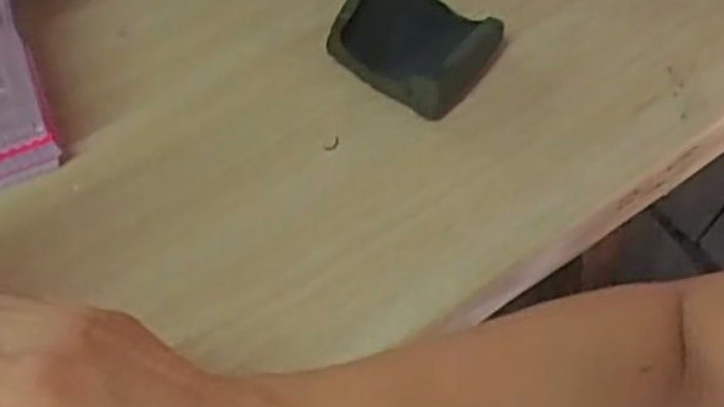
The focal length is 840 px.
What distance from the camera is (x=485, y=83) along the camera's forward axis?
498 mm

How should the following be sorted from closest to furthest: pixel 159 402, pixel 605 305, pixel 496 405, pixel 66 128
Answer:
pixel 159 402 → pixel 496 405 → pixel 605 305 → pixel 66 128

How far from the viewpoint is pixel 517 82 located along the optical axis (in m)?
0.497

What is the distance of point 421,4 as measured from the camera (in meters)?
0.522

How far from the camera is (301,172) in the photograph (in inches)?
18.94

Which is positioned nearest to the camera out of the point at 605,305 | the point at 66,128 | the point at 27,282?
the point at 605,305

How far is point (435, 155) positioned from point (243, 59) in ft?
0.456

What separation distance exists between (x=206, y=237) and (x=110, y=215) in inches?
2.14

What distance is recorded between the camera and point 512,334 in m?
0.349

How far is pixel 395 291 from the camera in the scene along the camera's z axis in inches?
17.35

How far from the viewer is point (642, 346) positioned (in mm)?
345

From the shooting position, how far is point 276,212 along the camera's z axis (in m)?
0.469

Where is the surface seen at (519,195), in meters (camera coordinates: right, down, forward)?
(0.089, -0.005, 0.473)

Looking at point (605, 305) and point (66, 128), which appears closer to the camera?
point (605, 305)

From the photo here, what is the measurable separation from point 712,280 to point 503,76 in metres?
0.187

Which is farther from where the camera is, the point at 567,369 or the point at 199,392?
the point at 567,369

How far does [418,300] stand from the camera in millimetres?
439

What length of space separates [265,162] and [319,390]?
0.672ft

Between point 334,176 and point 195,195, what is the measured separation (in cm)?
7.9

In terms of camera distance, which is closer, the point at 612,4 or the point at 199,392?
the point at 199,392

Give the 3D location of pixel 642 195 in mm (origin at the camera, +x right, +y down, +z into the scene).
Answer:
(168, -5, 499)

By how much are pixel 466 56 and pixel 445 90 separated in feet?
0.077

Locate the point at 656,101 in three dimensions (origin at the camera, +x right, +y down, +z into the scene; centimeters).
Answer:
(17.9, -6.2, 50.2)
